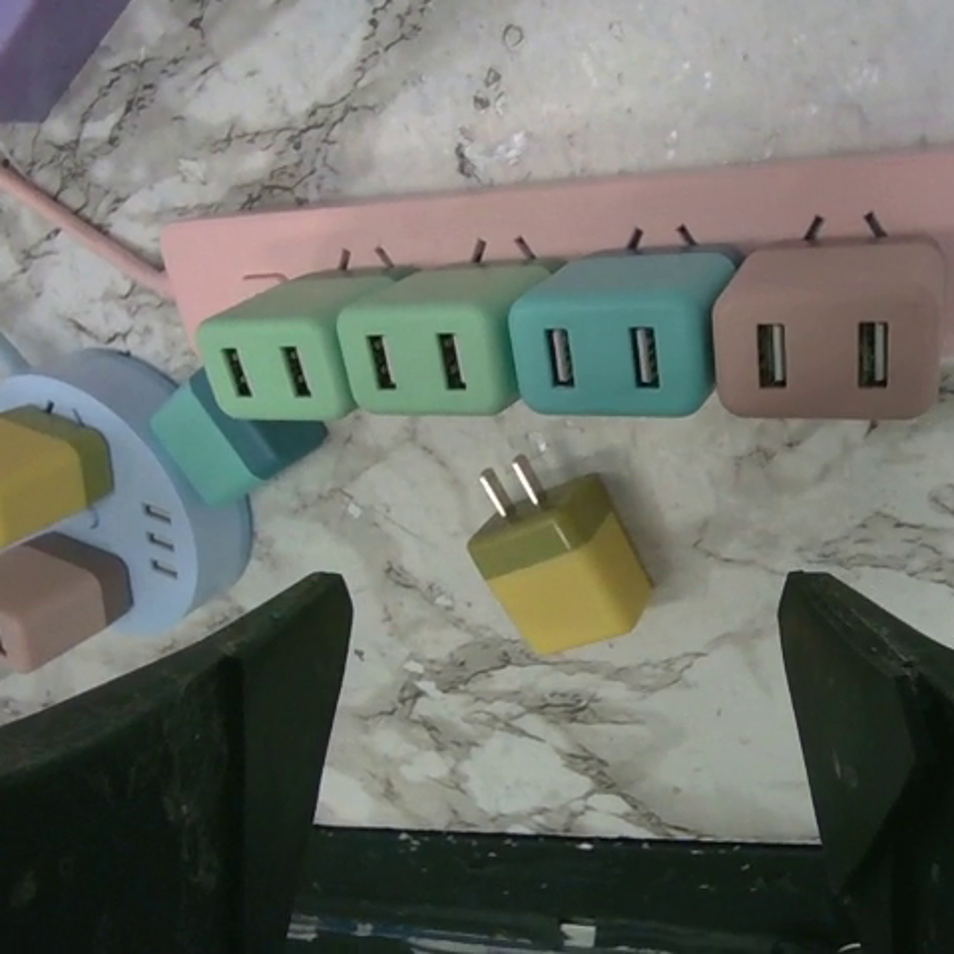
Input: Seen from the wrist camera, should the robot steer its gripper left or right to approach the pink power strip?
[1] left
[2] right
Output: [2] right
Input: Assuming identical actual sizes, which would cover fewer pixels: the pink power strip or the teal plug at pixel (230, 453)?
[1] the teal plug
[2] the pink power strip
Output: [1] the teal plug
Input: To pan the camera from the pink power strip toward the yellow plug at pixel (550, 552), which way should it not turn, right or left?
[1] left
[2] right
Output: [2] right
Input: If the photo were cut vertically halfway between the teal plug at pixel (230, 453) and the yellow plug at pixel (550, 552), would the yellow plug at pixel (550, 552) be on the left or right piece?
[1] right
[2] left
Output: [1] right
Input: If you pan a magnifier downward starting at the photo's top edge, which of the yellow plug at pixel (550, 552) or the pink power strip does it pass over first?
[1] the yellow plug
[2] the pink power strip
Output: [2] the pink power strip
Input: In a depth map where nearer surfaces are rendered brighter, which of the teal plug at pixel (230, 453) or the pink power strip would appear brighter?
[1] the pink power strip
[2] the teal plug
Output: [1] the pink power strip
